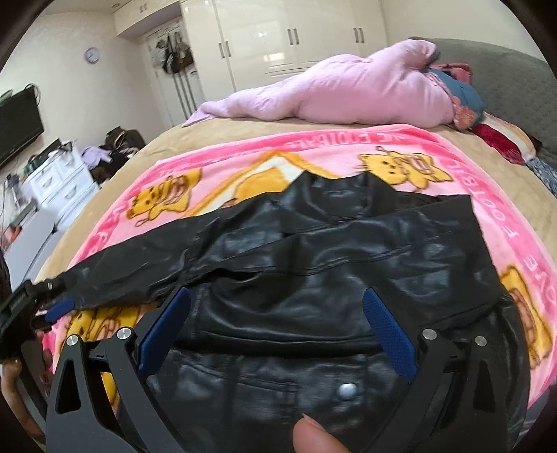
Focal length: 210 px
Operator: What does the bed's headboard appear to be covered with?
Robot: Grey fabric
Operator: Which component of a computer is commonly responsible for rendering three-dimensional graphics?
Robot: The graphics processing unit (GPU)
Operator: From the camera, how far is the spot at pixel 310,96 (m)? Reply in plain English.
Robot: It's about 0.690 m away.
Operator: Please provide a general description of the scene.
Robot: The photograph shows a bedroom in which a dark jacket is spread over a pink cloth printed with cartoon animals on a bed. A bundled pink cover and other fabrics lie farther back, with pale cupboards behind them. Black gripper parts with blue pads are visible in the foreground.
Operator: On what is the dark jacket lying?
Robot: A pink cloth with cartoon animals
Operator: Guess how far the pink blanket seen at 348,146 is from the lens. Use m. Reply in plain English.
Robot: I'd estimate 0.497 m.
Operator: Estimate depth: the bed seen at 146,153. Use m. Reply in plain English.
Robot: The camera is 0.967 m from the bed seen at 146,153.
